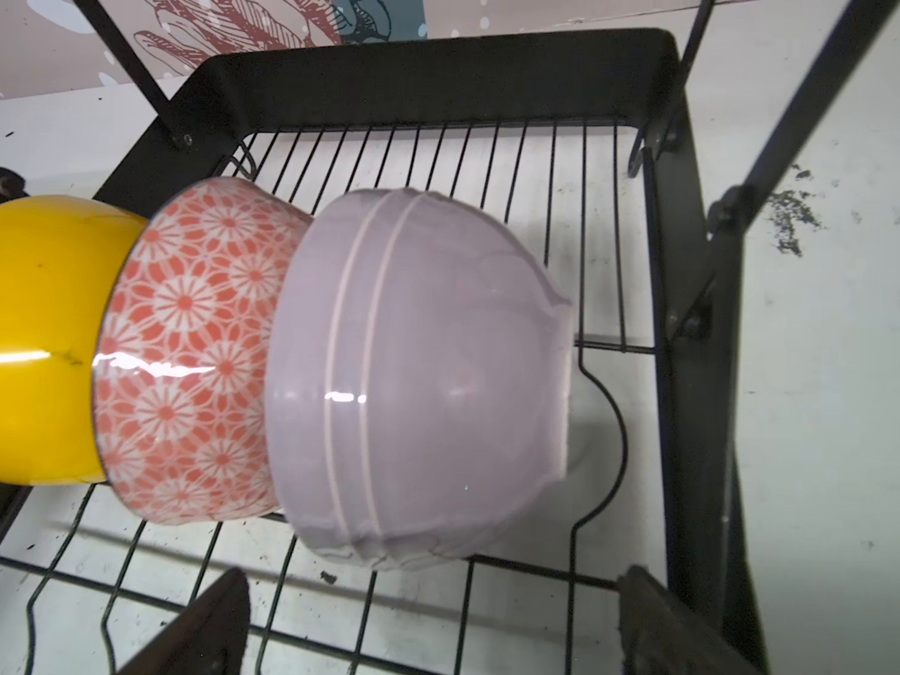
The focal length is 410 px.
For someone being photographed and looking back at this camera, is the glossy yellow bowl @ [5, 302] on their left or right?
=> Right.
If each half of the frame held a separate inventory, which half's inventory, right or left, would be missing the glossy yellow bowl @ [5, 302]?
=> Right.
